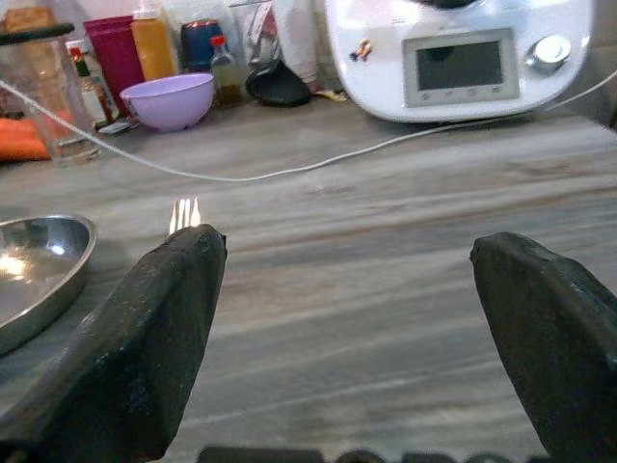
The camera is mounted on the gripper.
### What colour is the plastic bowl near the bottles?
Light purple

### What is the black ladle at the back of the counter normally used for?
A ladle is normally used for scooping and serving soups, stews or sauces.

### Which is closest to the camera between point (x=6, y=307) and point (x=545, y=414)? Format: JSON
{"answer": "point (x=545, y=414)"}

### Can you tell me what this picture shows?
Two dark gripper fingers reach over a grey streaked countertop with a metal dish, bottles, kitchen items and a white device with a small screen in the background.

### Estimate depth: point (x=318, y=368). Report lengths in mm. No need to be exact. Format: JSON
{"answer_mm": 191}

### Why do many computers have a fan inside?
The fan blows air over the hot parts to keep them from overheating.

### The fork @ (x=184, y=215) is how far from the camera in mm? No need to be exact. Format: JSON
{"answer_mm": 346}

